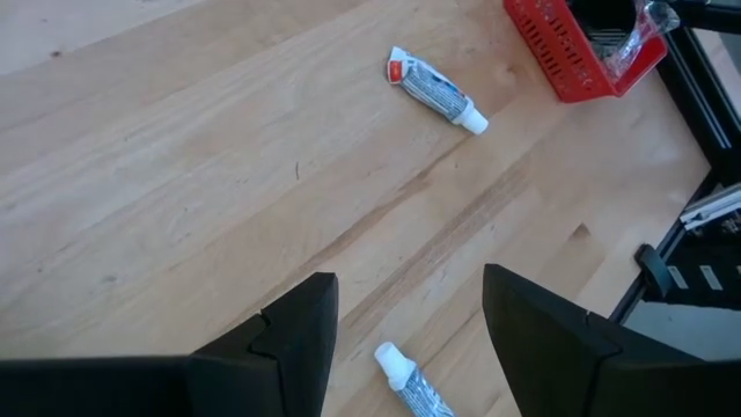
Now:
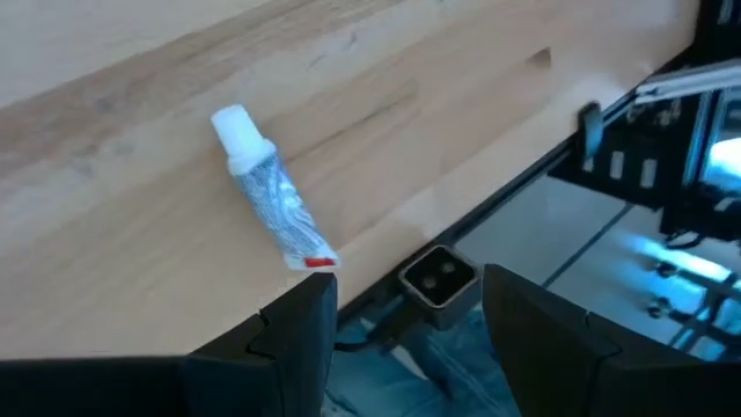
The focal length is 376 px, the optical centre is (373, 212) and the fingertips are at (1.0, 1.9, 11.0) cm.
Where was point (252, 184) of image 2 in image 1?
[409, 395]
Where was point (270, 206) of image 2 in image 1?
[422, 408]
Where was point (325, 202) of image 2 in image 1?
[457, 389]
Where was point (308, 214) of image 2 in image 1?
[446, 406]
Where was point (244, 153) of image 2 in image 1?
[399, 374]
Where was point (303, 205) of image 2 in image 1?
[442, 399]
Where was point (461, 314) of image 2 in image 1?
out of view
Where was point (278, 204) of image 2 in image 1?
[427, 405]
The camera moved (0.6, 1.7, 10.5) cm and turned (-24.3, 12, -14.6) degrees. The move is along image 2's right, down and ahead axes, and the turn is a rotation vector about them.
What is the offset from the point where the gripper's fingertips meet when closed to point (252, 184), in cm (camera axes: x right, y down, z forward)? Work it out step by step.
Match in image 1: (409, 395)
Lens distortion: small
Corrected for the turn = (409, 395) rotated by (24.3, -12, 14.6) degrees = (306, 218)
Parallax in x = 306 − 252 = 54 px
Pixels from centre = 306 − 373 = -67 px
Depth = (focal length × move right − pixels from centre × move ahead) ÷ parallax = (376 × 0.6 − (-67) × 10.5) ÷ 54 = (225.6 − (-703.5)) ÷ 54 = 929.1 ÷ 54 = 17.2 cm
Right of the camera = (x − centre x) × depth ÷ focal length = (252 − 373) × 17.2 ÷ 376 = -5.5 cm
Down from the camera = (y − centre y) × depth ÷ focal length = (184 − 212) × 17.2 ÷ 376 = -1.3 cm
From the fingertips = (right, down, depth) − fingertips = (-5.5, -1.3, 17.2) − (1.0, 1.9, 11.0) = (-6.5, -3.2, 6.2) cm
Would the fingertips close on that exact spot? no
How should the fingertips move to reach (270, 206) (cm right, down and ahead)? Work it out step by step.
Match in image 1: (422, 408)
Lens distortion: small
Corrected for the turn = (422, 408) rotated by (24.3, -12, 14.6) degrees = (315, 230)
Parallax in x = 315 − 270 = 45 px
Pixels from centre = 315 − 373 = -58 px
Depth = (focal length × move right − pixels from centre × move ahead) ÷ parallax = (376 × 0.6 − (-58) × 10.5) ÷ 45 = (225.6 − (-609)) ÷ 45 = 834.6 ÷ 45 = 18.5 cm
Right of the camera = (x − centre x) × depth ÷ focal length = (270 − 373) × 18.5 ÷ 376 = -5.1 cm
Down from the camera = (y − centre y) × depth ÷ focal length = (206 − 212) × 18.5 ÷ 376 = -0.3 cm
From the fingertips = (right, down, depth) − fingertips = (-5.1, -0.3, 18.5) − (1.0, 1.9, 11.0) = (-6.1, -2.2, 7.5) cm
Would the fingertips close on that exact spot? no
